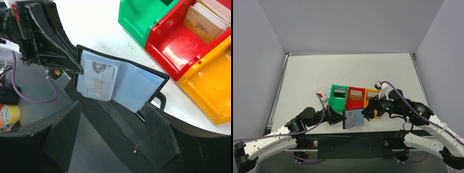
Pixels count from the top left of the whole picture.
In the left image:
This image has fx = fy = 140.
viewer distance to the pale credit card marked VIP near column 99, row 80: 247mm
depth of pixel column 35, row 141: 63mm
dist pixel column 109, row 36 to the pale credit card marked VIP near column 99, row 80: 262mm
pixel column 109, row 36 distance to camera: 462mm
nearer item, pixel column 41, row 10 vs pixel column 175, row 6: pixel column 41, row 10
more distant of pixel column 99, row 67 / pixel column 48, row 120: pixel column 99, row 67
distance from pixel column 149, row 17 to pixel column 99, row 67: 272mm
